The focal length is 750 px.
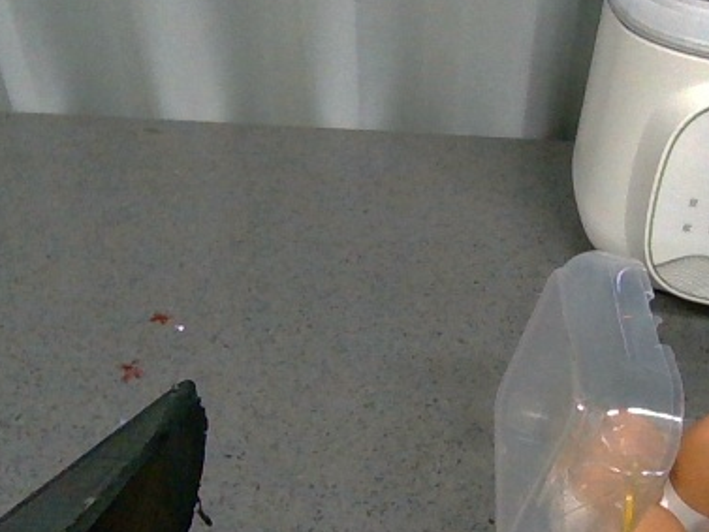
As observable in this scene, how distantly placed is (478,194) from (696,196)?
211 mm

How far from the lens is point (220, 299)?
18.78 inches

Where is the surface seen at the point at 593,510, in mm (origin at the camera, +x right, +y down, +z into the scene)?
(73, 75, 225)

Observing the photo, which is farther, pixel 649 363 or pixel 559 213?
pixel 559 213

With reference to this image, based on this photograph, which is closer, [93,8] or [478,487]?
[478,487]

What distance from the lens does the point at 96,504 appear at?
7.8 centimetres

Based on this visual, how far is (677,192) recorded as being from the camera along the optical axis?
1.316 feet

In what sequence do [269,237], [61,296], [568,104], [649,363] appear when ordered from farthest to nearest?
[568,104] → [269,237] → [61,296] → [649,363]

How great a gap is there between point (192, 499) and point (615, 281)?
19.2 centimetres

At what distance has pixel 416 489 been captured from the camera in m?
0.350

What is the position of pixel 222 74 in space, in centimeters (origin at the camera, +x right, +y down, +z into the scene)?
(-11.5, -17.1, 68.2)

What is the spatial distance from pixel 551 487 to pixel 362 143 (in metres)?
0.474

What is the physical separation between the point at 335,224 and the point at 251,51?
0.211m

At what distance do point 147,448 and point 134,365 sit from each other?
1.169 ft

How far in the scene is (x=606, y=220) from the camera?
45.6cm

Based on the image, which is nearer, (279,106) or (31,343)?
(31,343)

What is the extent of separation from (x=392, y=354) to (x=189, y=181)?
0.262 metres

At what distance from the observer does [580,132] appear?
0.510 meters

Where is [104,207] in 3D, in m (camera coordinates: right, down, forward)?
(-0.182, -0.043, 0.575)

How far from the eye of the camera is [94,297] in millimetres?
480

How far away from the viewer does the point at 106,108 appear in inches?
28.33

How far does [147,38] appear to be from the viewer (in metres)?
0.674

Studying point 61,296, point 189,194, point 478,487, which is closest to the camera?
point 478,487
